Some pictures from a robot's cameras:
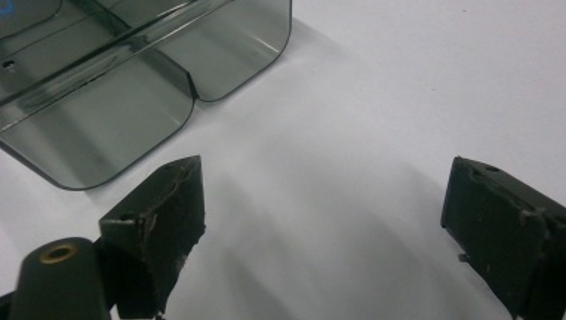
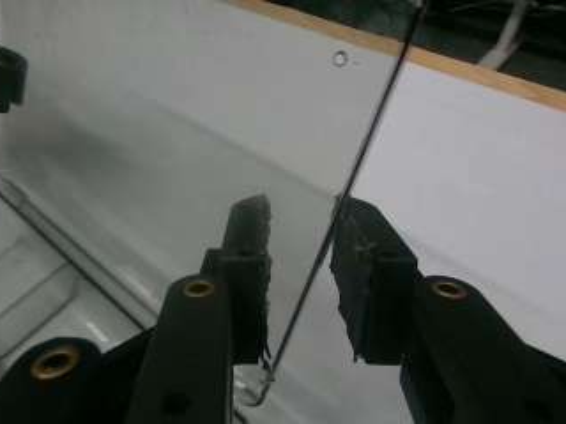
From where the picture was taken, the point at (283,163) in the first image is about 14 centimetres away.
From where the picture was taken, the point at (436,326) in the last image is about 7 centimetres away.
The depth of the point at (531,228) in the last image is 23 centimetres.
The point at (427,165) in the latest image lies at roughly 26 centimetres from the camera.
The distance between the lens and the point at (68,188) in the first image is 12 centimetres.
